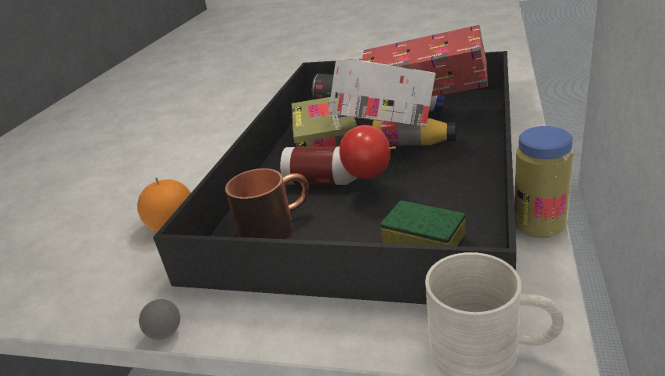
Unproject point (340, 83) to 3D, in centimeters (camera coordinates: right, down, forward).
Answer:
(1.2, -15.1, 78.5)

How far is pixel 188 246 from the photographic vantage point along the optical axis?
2.050ft

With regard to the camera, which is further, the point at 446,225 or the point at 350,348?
the point at 446,225

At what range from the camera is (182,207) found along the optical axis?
2.236 ft

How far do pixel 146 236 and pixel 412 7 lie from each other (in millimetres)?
1224

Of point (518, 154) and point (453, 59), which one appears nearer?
point (518, 154)

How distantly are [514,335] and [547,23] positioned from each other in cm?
405.7

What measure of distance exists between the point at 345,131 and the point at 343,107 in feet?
0.283

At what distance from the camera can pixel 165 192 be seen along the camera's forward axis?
2.426ft

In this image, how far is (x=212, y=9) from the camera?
2.097m

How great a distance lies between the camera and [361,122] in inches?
39.34

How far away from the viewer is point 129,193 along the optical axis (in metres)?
0.896

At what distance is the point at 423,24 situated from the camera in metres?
1.507

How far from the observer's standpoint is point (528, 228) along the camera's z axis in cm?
64.5

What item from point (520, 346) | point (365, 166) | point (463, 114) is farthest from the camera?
point (463, 114)

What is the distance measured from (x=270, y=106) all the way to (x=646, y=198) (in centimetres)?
91.4

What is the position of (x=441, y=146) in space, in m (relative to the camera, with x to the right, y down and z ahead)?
(0.175, -0.066, 0.875)

